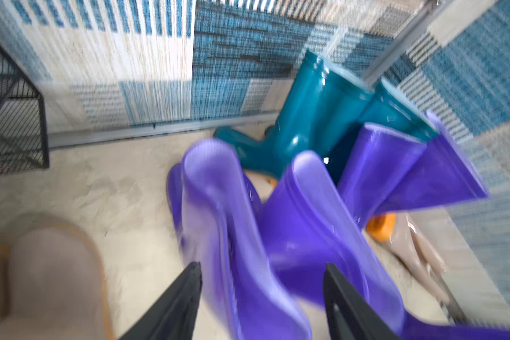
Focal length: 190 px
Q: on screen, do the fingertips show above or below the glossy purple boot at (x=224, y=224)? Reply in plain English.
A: The fingertips appear below the glossy purple boot at (x=224, y=224) in the camera image.
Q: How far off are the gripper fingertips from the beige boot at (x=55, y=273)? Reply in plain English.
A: From the end effector fingertips to the beige boot at (x=55, y=273) it is 34.1 centimeters.
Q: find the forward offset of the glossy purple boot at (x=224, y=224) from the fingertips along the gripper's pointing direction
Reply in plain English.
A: Only counting the approach direction, the glossy purple boot at (x=224, y=224) is forward of the fingertip plane by 4.3 centimeters.
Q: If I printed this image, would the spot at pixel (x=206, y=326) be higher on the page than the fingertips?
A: No.
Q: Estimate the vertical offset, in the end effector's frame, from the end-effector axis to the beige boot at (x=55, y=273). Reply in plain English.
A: In the gripper's frame, the vertical correction needed to align with the beige boot at (x=55, y=273) is 15.4 centimeters down.
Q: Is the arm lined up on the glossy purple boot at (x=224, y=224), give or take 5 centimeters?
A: yes
